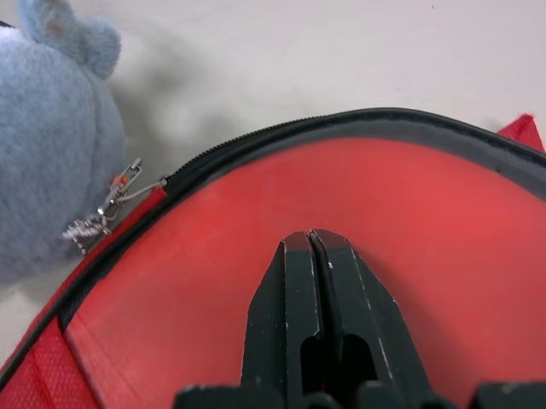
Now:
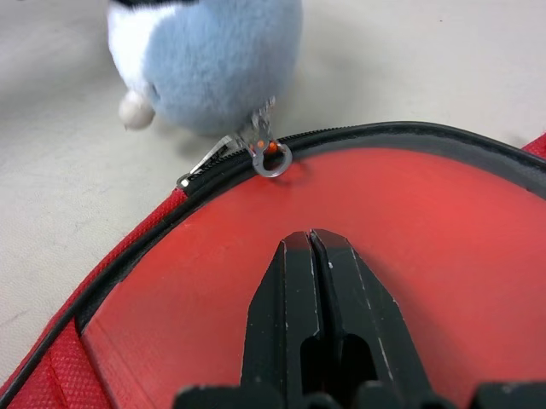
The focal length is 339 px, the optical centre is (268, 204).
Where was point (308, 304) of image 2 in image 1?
on the gripper
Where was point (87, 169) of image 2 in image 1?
hidden
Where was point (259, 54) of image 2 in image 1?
moved
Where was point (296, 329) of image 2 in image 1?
on the gripper
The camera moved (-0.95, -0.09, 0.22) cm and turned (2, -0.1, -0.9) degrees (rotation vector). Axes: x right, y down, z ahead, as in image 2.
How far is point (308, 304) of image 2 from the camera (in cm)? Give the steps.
Same point in image 1: it moves with the camera, so can't triangulate
Estimated depth ≈ 6.6 cm
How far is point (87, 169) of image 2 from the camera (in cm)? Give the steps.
Same point in image 1: hidden, so can't triangulate
Estimated depth ≈ 15.7 cm
